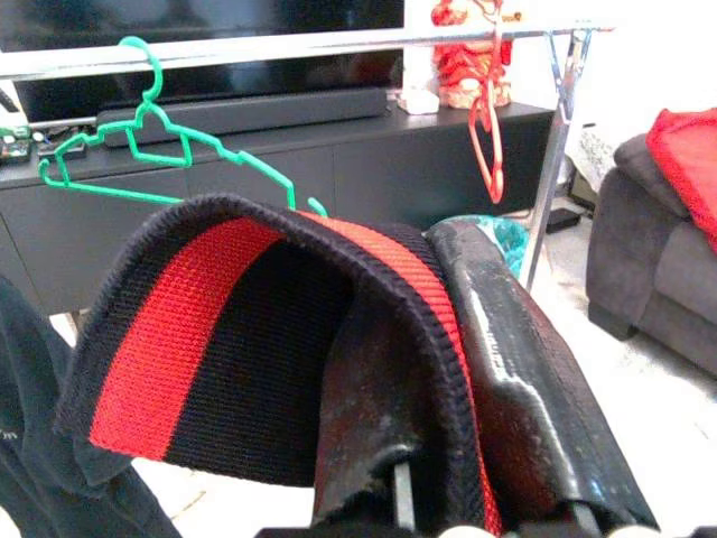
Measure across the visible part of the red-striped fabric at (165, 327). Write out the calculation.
True size ≈ 1.3 cm
Edges: (137, 312), (205, 348)
Size in pixels = √((205 − 137)² + (348 − 312)²) = 77 px
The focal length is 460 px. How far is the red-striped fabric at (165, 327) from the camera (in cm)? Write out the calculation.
Depth = focal length × true size ÷ size in pixels = 460 × 1.3 ÷ 77 = 7.8 cm
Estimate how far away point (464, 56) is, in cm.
139.7
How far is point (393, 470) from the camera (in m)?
0.075
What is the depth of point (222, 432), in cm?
8.3
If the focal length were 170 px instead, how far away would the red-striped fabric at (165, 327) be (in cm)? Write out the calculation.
Depth = focal length × true size ÷ size in pixels = 170 × 1.3 ÷ 77 = 2.9 cm
